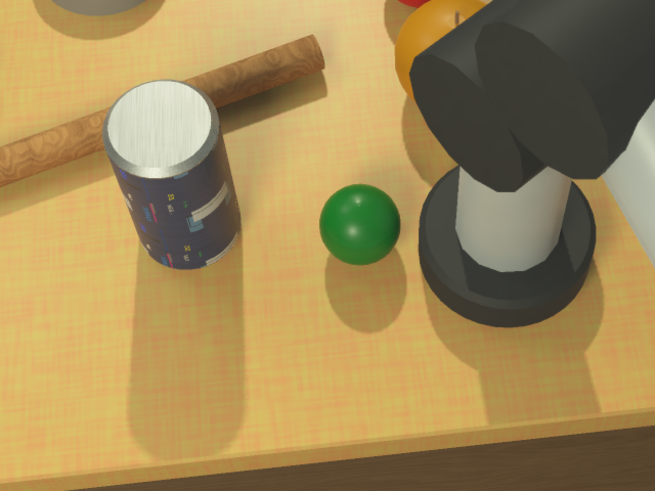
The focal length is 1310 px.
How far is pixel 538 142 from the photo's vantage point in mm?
587

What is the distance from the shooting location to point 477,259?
778 millimetres

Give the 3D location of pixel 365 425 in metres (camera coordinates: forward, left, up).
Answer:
(0.774, -0.023, -0.106)

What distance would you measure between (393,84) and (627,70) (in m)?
0.37

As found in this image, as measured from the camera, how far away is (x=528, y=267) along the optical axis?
77.6cm

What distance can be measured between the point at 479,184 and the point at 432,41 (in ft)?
0.48

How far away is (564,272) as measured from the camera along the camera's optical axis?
2.544 feet

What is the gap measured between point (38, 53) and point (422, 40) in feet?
0.91

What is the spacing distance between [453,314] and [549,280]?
6.6 cm

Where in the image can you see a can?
[173, 173]

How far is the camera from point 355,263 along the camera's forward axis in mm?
801

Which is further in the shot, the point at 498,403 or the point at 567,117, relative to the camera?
the point at 498,403

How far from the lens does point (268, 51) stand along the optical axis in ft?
2.87

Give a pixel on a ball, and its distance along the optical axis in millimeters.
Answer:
(359, 224), 783 millimeters

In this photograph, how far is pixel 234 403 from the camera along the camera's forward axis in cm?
78.5

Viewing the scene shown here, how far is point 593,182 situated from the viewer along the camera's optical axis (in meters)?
0.84

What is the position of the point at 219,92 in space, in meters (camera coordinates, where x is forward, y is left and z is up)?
(0.865, 0.071, 0.101)
